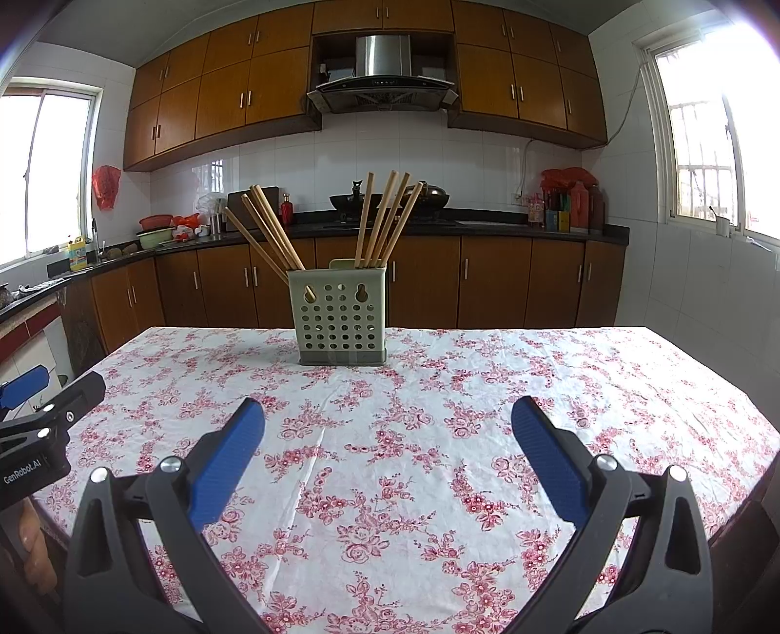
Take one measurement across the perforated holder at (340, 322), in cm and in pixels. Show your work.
Physical size ≈ 12.5 cm
Edges: (293, 313), (384, 312)
Apparent size = sqrt((384 - 293)^2 + (313 - 312)^2) = 91 px
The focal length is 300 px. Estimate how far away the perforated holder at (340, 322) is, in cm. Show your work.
Distance = focal length * physical size / apparent size = 300 * 12.5 / 91 = 41.2 cm
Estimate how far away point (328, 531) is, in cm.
17.7
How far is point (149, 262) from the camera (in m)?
1.42
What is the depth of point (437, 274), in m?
1.52
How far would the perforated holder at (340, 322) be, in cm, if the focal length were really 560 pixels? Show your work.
Distance = focal length * physical size / apparent size = 560 * 12.5 / 91 = 76.9 cm
